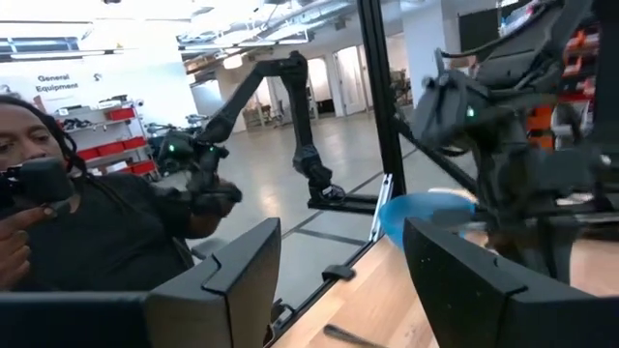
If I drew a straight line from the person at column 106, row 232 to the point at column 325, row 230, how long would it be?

approx. 7.1 ft

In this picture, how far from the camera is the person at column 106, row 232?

approx. 2.0 ft

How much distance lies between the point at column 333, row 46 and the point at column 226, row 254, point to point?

approx. 18.9 ft

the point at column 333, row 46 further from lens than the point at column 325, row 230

yes

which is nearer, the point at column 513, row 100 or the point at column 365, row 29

the point at column 513, row 100

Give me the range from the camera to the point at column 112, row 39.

approx. 14.4 ft

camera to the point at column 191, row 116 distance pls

approx. 16.6 ft

